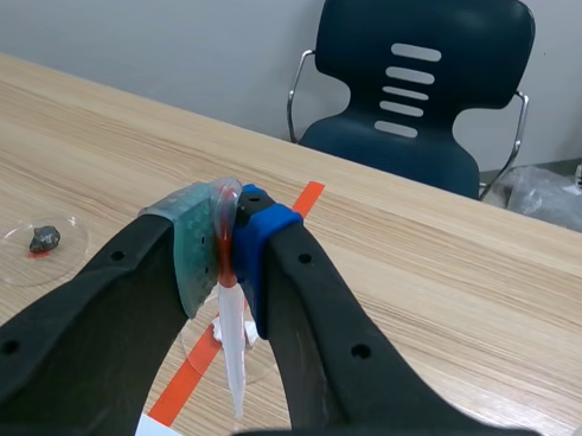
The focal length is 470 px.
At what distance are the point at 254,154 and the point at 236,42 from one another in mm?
642

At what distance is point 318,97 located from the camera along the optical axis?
4.045 ft

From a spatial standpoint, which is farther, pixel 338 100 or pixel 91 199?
pixel 338 100

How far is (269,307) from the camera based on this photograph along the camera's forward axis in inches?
3.91

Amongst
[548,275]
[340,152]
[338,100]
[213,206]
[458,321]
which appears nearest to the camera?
[213,206]

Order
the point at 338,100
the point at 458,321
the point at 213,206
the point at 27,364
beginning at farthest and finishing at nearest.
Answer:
1. the point at 338,100
2. the point at 458,321
3. the point at 213,206
4. the point at 27,364

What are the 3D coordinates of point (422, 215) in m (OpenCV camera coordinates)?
(0.152, -0.004, 0.545)

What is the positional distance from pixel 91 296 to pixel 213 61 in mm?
1179

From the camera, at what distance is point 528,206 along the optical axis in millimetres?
1511

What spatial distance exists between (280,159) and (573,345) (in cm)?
37.0

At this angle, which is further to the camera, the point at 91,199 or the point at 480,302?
the point at 91,199

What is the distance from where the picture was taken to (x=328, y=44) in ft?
3.38

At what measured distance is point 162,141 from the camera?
608 mm

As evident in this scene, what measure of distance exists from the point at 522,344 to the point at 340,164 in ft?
0.94

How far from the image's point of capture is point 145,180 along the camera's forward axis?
54.9 centimetres

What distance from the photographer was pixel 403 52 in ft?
3.39

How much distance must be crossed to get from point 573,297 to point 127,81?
3.556 ft

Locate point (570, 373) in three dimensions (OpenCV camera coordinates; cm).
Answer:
(24.2, 13.5, 41.6)

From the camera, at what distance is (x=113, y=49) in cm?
110.2

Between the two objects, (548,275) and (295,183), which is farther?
(295,183)

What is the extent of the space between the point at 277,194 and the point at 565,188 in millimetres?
1362

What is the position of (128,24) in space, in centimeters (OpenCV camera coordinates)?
(-38.7, -46.2, 106.1)

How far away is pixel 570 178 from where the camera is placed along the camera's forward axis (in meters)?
1.65
